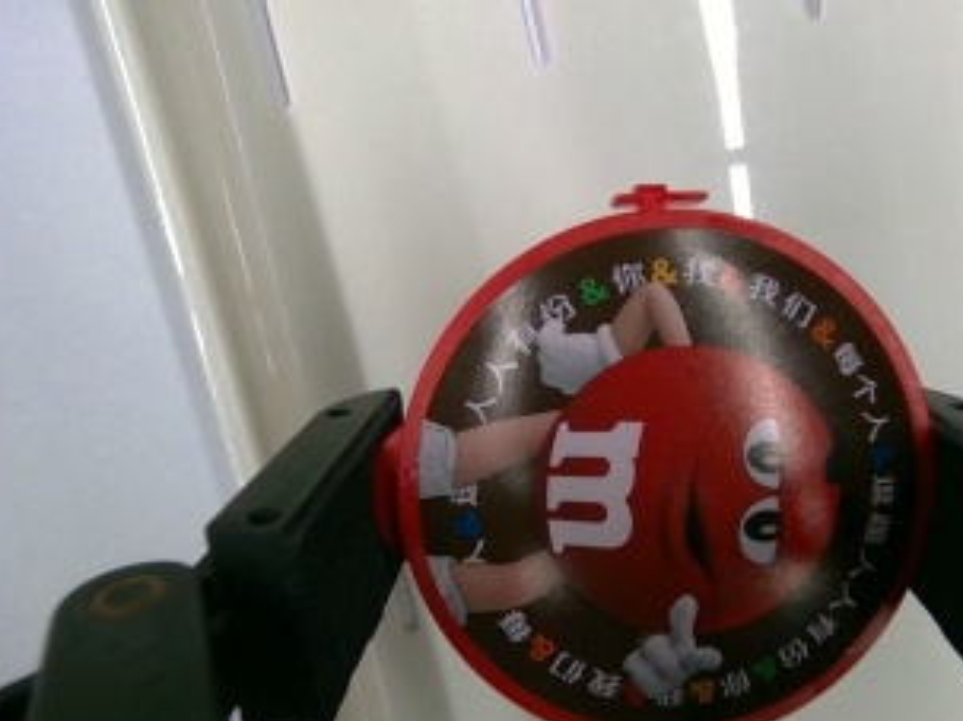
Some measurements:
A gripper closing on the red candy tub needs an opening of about 6.1 centimeters.
